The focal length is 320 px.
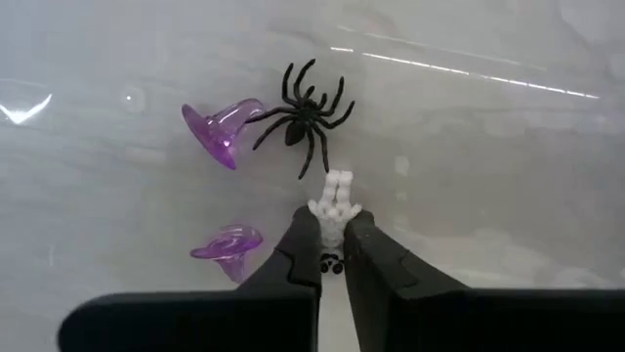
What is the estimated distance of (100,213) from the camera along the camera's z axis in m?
0.112

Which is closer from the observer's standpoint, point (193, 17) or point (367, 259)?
point (367, 259)

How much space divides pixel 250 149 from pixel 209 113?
0.057 feet

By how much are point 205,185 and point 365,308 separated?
66 millimetres

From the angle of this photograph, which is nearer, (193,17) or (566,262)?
(193,17)

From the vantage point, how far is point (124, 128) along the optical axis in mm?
105

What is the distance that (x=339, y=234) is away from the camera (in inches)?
4.02

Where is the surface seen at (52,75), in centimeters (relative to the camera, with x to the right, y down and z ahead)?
(-8.2, -3.2, 10.1)

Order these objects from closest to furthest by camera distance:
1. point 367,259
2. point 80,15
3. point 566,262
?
point 367,259
point 80,15
point 566,262

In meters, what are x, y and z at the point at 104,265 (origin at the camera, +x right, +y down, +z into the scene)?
(-0.076, 0.033, 0.117)

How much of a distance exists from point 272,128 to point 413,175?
0.050 m

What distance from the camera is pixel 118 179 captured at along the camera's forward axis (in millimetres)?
109

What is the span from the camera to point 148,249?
11.5cm

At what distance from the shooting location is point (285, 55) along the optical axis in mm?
101

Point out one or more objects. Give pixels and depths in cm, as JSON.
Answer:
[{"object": "white skeleton trinket", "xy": [335, 203], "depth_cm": 10.6}, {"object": "black spider", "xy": [305, 115], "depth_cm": 10.4}]

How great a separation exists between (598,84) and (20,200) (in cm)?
19.8

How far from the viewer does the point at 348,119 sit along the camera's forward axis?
10.5cm

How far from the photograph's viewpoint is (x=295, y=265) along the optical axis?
0.225 ft
